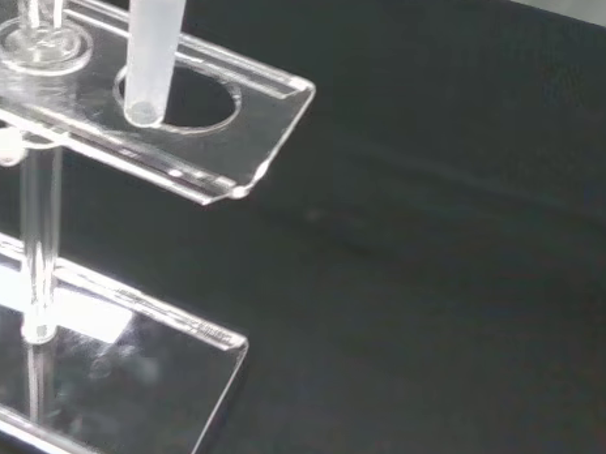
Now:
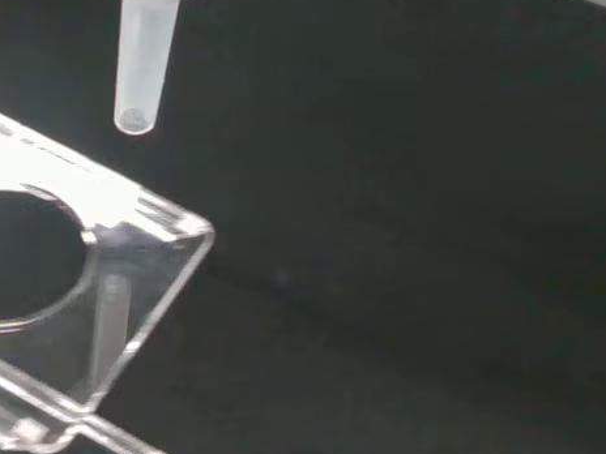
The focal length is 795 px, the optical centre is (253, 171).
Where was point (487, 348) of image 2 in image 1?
[485, 262]
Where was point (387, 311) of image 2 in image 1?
[401, 236]
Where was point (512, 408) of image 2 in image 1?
[510, 303]
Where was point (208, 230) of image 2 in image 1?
[311, 86]
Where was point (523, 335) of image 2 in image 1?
[512, 253]
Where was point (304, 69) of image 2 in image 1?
[309, 62]
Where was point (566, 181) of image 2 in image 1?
[534, 143]
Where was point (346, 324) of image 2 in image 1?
[370, 246]
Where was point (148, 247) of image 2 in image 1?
[273, 96]
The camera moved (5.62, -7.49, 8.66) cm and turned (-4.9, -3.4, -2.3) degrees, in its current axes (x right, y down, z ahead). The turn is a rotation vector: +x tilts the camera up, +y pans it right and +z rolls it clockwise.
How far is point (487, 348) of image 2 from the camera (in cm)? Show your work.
In image 1: (485, 262)
Lens distortion: small
With the camera's turn undone = (485, 262) rotated by (4.9, 3.4, 2.3) degrees = (533, 205)
Disparity in y = 205 − 348 = -143 px
Pixels from centre = 205 − 171 = 34 px
Depth = (focal length × move down − pixels from centre × move ahead) ÷ disparity = (795 × (-7.49) − 34 × 8.66) ÷ (-143) = (-5954.55 − 294.44) ÷ (-143) = -6248.99 ÷ (-143) = 43.7 cm
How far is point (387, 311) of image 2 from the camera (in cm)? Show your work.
In image 1: (401, 236)
Lens distortion: small
With the camera's turn undone = (401, 236) rotated by (4.9, 3.4, 2.3) degrees = (448, 175)
Disparity in y = 175 − 311 = -136 px
Pixels from centre = 175 − 171 = 4 px
Depth = (focal length × move down − pixels from centre × move ahead) ÷ disparity = (795 × (-7.49) − 4 × 8.66) ÷ (-136) = (-5954.55 − 34.64) ÷ (-136) = -5989.19 ÷ (-136) = 44.0 cm
